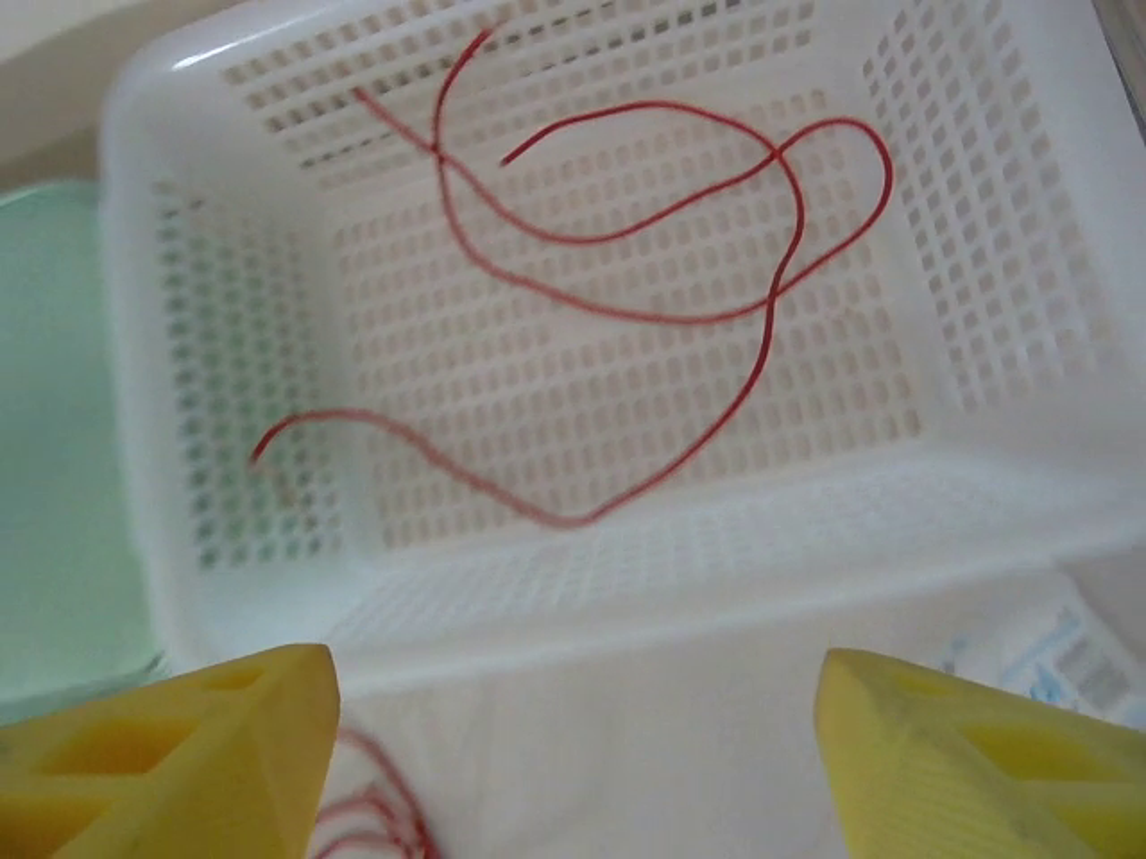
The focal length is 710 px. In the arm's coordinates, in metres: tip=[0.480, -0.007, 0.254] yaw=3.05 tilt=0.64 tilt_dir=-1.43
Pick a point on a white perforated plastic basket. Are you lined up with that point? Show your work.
White perforated plastic basket: at (940, 425)
Going straight down, the gripper lands at: (649, 597)
Offset right in the image: about 0.119 m
Offset up in the image: about 0.066 m
Image right, in the arm's axes = (cos(yaw), sin(yaw)) = (cos(3.05), sin(3.05)) = (-0.996, 0.091)
Image up, in the arm's axes = (-sin(yaw), cos(yaw)) = (-0.091, -0.996)
Move = offset right * image right + offset up * image up = 0.119 * (-0.996, 0.091) + 0.066 * (-0.091, -0.996) = (-0.125, -0.055) m
New position = tip + move = (0.480, -0.007) + (-0.125, -0.055) = (0.355, -0.062) m
Length of the move = sqrt((-0.125)^2 + (-0.055)^2) = 0.137 m
Lined up (within 0.02 m)? 0.137 >= 0.02, so no
